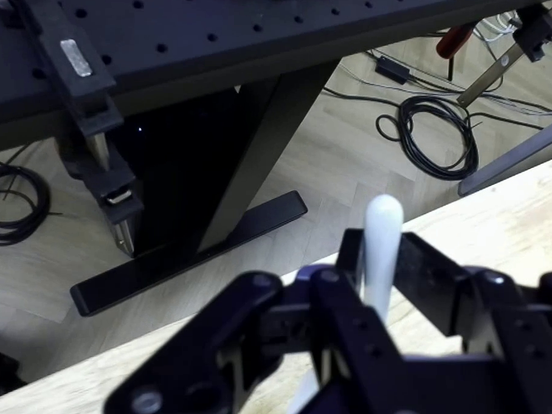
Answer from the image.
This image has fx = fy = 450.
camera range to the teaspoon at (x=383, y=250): 16.3 centimetres.
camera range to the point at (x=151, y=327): 102.6 centimetres.
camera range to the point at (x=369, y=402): 7.2 centimetres.
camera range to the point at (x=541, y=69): 182.4 centimetres.
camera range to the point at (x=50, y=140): 111.6 centimetres.
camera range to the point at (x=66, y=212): 106.6 centimetres.
